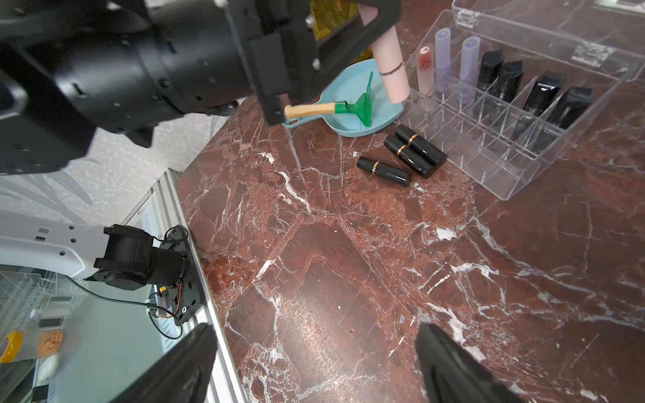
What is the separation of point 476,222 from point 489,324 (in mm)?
100

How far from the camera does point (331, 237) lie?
1.116 feet

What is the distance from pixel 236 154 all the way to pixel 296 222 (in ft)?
0.820

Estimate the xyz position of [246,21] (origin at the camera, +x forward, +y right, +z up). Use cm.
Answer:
(10.7, -3.2, 8.0)

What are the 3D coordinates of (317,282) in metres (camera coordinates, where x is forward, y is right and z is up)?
(0.326, 0.003, -0.107)

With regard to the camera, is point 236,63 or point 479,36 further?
point 479,36

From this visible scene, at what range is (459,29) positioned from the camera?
0.261 metres

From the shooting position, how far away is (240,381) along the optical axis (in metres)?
0.329

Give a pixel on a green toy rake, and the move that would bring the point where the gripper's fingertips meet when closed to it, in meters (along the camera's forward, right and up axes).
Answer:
[350,106], offset (0.295, 0.061, 0.206)

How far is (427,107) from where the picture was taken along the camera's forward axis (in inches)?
12.56

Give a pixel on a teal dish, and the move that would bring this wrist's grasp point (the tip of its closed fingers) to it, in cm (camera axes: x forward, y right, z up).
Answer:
(352, 128), offset (29.5, 6.4, 17.0)

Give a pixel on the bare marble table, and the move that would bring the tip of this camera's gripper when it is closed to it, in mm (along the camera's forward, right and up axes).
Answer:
[348,261], offset (220, 46, -25)

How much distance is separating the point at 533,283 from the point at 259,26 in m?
0.308

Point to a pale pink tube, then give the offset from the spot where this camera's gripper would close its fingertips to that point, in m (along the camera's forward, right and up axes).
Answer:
[392, 70], offset (0.084, 0.061, 0.149)

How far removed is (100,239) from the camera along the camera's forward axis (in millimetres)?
336

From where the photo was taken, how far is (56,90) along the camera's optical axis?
0.132 m

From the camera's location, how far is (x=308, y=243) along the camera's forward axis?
0.356 metres

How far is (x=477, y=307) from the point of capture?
0.236 metres

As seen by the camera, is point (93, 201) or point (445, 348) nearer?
point (445, 348)

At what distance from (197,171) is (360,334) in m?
0.517

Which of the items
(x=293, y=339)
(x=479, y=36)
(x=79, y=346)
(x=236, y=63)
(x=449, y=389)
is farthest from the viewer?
(x=79, y=346)
